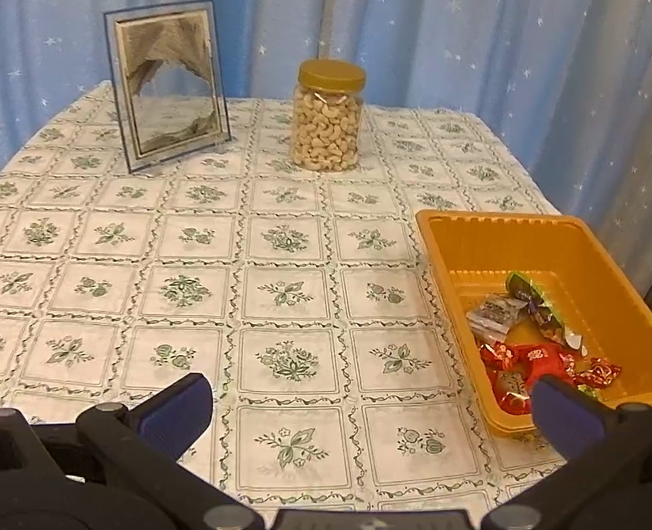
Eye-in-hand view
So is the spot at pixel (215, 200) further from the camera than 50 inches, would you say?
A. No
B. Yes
A.
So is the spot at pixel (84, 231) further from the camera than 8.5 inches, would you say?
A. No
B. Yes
B.
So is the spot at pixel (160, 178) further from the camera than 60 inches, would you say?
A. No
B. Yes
A.
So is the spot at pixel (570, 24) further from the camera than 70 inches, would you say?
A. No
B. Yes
A.
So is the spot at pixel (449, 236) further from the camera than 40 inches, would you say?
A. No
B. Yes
A.
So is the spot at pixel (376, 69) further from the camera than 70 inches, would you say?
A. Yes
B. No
B.
